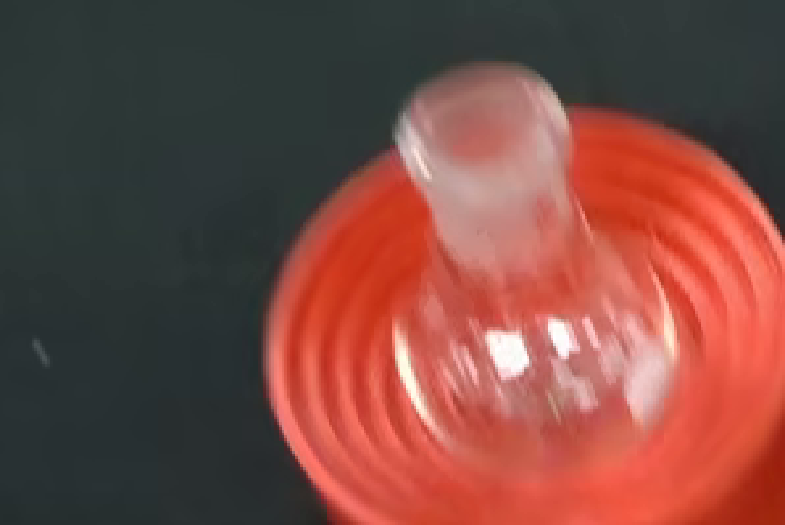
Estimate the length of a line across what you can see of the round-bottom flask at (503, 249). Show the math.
Physical span ≈ 6.9 cm
Edge pixels: (445, 74), (573, 457)
Span in pixels = √((573 - 445)² + (457 - 74)²) = 404 px
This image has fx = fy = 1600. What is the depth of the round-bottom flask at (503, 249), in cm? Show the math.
Distance = focal length · physical span / span in pixels = 1600 · 6.9 / 404 = 27.3 cm
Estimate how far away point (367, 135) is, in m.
0.386
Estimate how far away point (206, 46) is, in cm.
42.0
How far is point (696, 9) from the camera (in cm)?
38.8
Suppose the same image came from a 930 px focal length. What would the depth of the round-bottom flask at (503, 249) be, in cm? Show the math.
Distance = focal length · physical span / span in pixels = 930 · 6.9 / 404 = 15.9 cm
